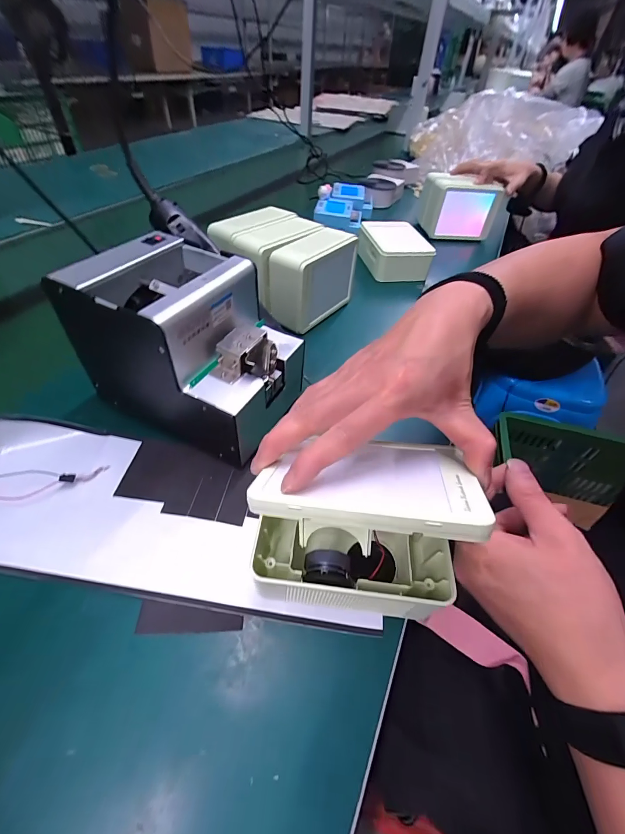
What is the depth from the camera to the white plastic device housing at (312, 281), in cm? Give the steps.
Opposite edges: (308, 234), (308, 332)
Physical size across the line of sight ≈ 14.0 cm
Apparent size = 332 − 234 = 98 px
Focal length ≈ 350 px
Depth = focal length × physical size ÷ apparent size = 350 × 14.0 ÷ 98 = 50.0 cm
